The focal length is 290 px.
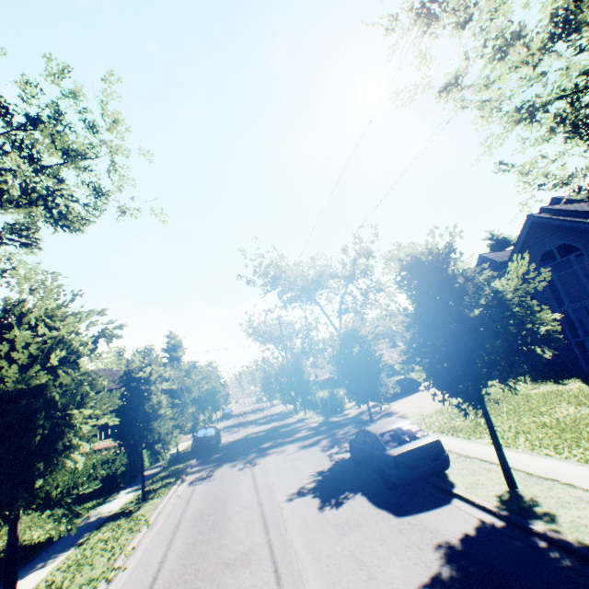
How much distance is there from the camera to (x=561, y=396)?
537 inches

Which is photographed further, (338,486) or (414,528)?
(338,486)

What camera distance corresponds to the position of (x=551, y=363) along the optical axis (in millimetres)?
20516

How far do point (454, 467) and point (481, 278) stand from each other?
6.01 meters

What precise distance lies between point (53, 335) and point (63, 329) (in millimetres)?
648

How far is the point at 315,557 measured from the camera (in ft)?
20.9

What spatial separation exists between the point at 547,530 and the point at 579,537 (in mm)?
470

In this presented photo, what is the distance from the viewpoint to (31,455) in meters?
5.74

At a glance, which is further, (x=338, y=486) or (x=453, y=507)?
(x=338, y=486)

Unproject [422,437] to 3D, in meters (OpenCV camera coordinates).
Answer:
(3.97, 4.43, 9.12)

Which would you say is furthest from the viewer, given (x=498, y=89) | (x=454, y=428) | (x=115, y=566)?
(x=454, y=428)

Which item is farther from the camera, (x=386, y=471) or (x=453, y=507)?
(x=386, y=471)

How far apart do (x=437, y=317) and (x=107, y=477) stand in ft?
60.7

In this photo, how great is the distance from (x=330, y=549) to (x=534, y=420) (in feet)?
36.2

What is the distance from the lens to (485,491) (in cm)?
741

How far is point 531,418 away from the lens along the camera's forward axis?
41.5ft

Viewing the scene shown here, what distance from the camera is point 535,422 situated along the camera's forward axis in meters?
12.1

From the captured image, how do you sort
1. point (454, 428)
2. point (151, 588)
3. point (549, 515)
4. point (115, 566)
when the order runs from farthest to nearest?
point (454, 428) → point (115, 566) → point (151, 588) → point (549, 515)

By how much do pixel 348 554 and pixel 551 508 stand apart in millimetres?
4356

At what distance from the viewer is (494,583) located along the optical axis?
4.69 meters

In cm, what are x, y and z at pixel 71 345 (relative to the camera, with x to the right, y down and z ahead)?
(-559, 128, 738)

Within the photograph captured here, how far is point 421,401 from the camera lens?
72.4 ft

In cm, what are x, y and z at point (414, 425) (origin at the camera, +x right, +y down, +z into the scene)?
(398, 435, 977)
